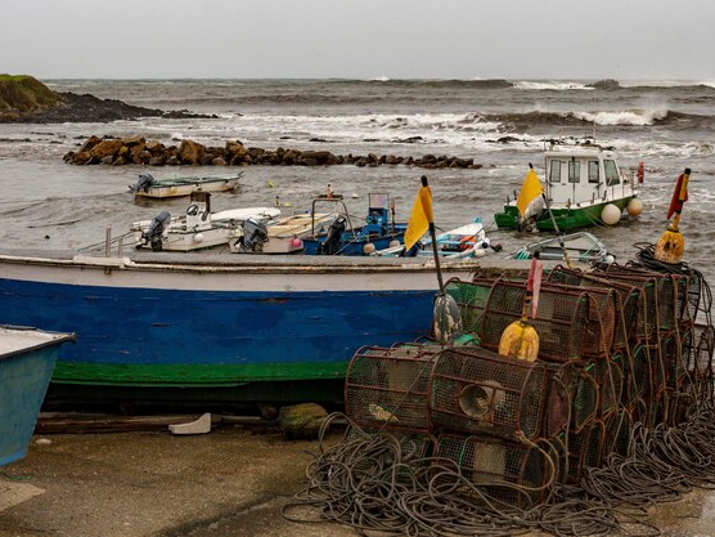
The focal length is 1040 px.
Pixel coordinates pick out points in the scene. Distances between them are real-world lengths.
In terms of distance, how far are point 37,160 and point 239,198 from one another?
1482 centimetres

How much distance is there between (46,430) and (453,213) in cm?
2070

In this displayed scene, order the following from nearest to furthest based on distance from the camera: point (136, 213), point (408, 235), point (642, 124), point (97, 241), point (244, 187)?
point (408, 235) → point (97, 241) → point (136, 213) → point (244, 187) → point (642, 124)

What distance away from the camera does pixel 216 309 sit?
10.1 m

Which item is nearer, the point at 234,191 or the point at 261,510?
the point at 261,510

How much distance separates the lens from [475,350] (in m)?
8.03

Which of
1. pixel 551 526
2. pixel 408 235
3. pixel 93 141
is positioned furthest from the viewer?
pixel 93 141

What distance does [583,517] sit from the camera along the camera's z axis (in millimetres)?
7604

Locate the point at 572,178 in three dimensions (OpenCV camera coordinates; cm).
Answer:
(570, -238, 2772)

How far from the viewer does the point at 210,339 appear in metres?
10.2

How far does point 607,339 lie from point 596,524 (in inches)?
63.9

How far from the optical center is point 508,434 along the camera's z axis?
7611 mm

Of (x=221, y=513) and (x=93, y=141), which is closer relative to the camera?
(x=221, y=513)

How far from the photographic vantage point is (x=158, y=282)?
10.1 meters

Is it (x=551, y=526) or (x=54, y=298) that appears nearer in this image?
(x=551, y=526)

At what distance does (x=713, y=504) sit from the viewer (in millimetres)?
8259

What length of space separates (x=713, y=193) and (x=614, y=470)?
2660cm

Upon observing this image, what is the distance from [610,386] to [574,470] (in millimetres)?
785

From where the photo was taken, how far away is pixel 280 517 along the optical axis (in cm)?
772

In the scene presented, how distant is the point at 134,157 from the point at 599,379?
36.7m

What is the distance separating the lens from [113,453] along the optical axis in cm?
926

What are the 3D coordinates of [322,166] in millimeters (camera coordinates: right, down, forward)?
(-1438, -4129, 42458)

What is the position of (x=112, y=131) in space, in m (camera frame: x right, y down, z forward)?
(-14.31, -7.96, 60.91)
